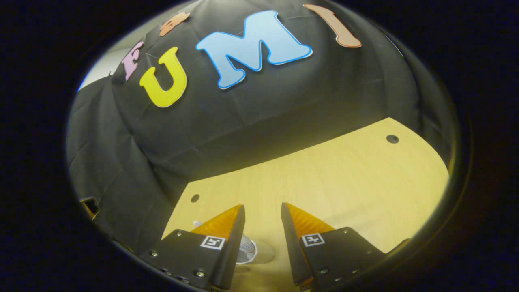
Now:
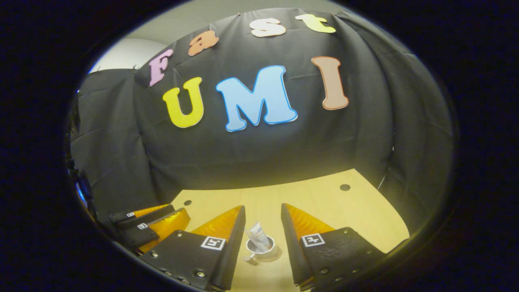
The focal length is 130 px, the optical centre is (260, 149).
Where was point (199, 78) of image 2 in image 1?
[174, 48]
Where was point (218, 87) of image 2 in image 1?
[198, 46]
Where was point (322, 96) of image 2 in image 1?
[332, 33]
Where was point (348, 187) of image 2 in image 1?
[395, 138]
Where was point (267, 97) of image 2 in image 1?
[264, 38]
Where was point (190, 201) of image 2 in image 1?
[198, 195]
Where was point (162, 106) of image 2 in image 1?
[142, 93]
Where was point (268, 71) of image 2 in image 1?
[257, 16]
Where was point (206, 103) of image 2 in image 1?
[188, 68]
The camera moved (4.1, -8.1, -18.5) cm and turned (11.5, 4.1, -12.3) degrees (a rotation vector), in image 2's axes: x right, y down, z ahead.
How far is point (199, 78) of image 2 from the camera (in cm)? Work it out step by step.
Match in image 1: (174, 48)
Lens distortion: too large to triangulate
Estimated depth ≈ 55.4 cm
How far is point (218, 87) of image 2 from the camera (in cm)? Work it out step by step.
Match in image 1: (198, 46)
Lens distortion: too large to triangulate
Estimated depth ≈ 56.6 cm
